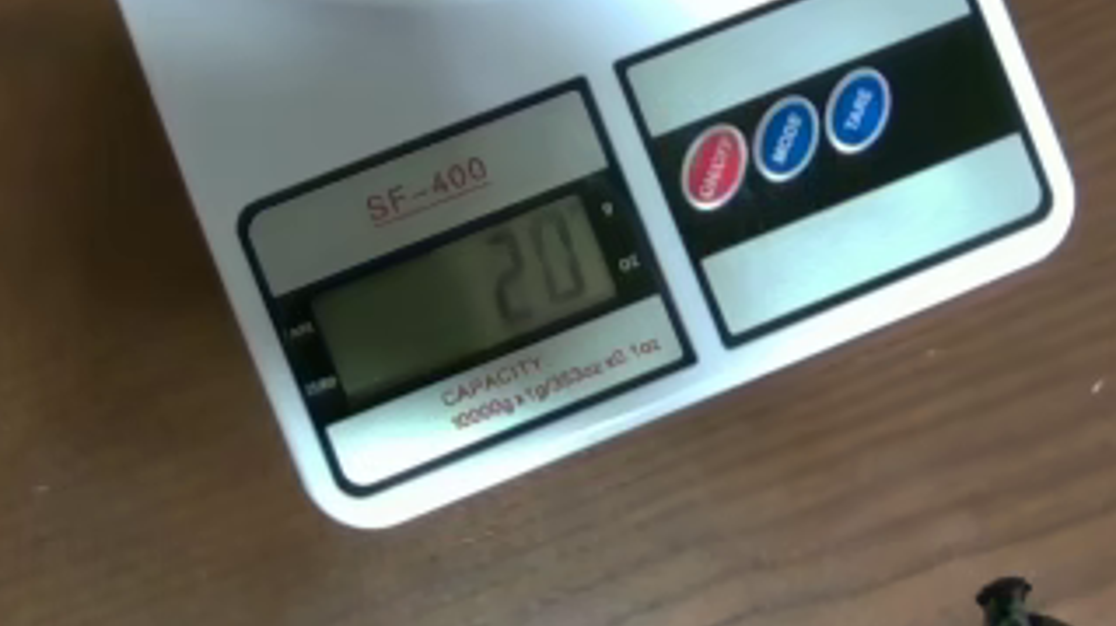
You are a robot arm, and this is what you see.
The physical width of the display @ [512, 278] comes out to 2.0 centimetres.
